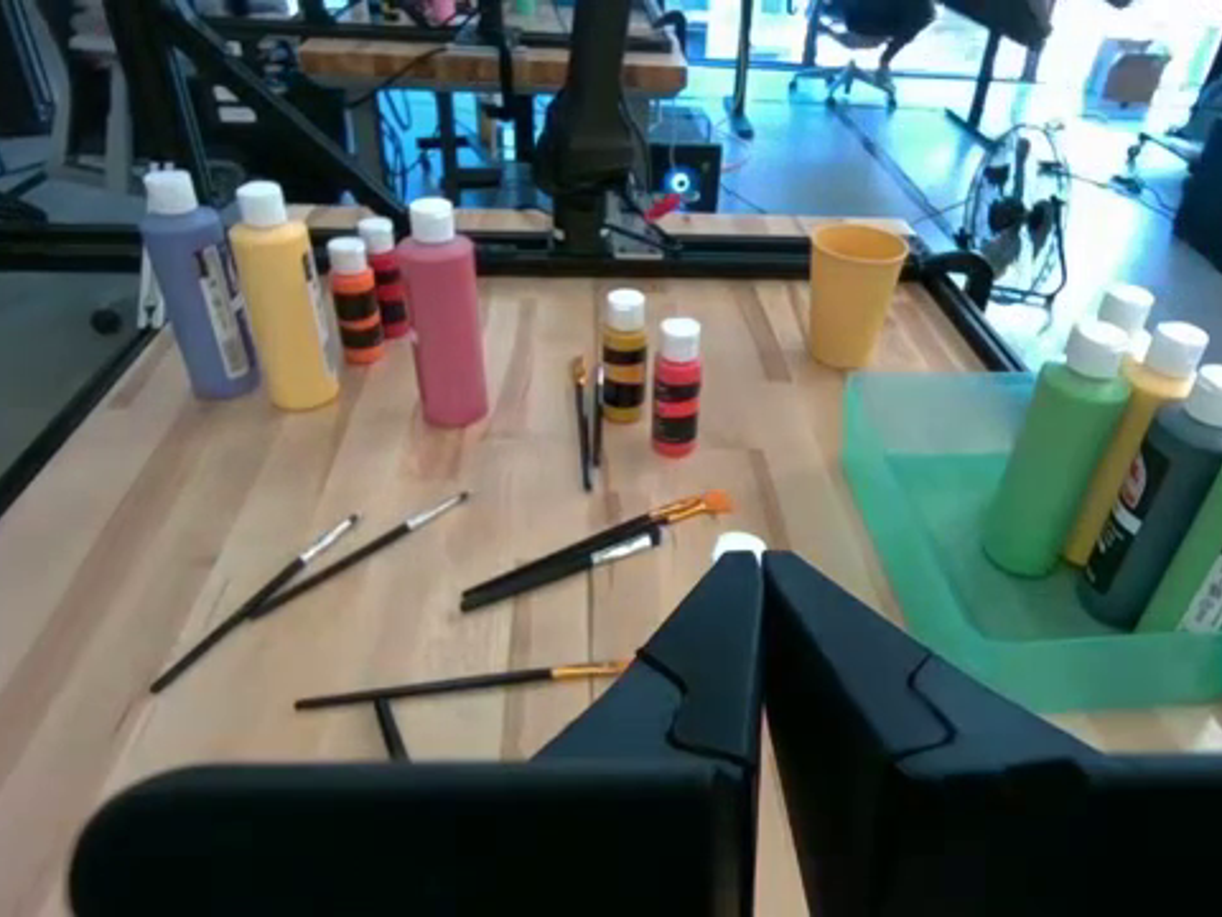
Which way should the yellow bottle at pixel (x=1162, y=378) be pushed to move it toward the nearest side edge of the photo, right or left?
right

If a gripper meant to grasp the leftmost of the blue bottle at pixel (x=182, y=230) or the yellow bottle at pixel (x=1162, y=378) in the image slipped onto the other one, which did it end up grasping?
the yellow bottle

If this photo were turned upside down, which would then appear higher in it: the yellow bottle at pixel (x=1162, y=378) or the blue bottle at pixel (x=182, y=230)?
the yellow bottle

